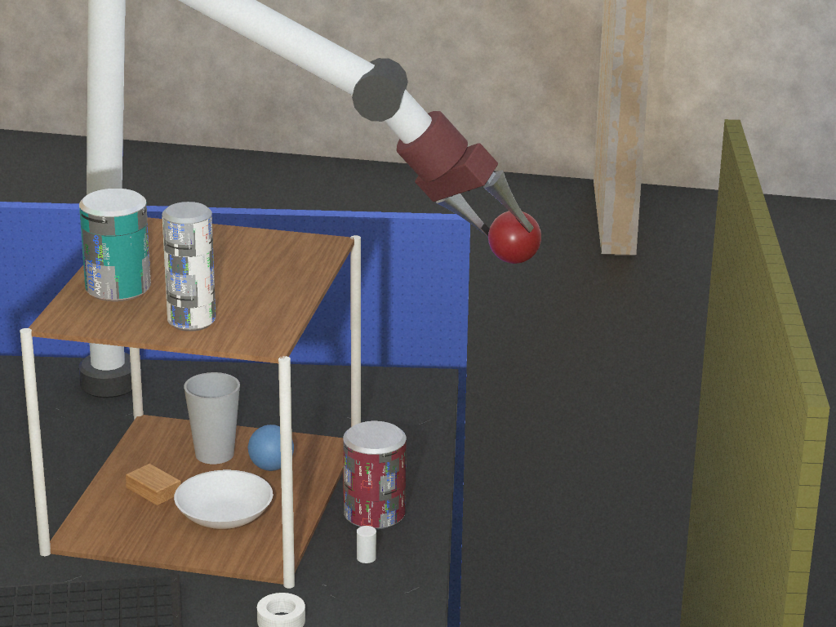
Tell me if the bowl located at (223,498) is nearer to the camera than 300 centimetres. Return JSON. -> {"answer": true}
Does the can located at (188,265) sit beyond the 100 centimetres mark from the camera? Return JSON. -> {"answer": true}
In this picture, how far from the camera is the block located at (152,483)? Report lengths in centimetres. Round it. Return JSON. -> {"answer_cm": 231}
What's the range from the camera to the spot at pixel (274,326)? Report lengths in centimetres. Round it. Return JSON. -> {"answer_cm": 211}
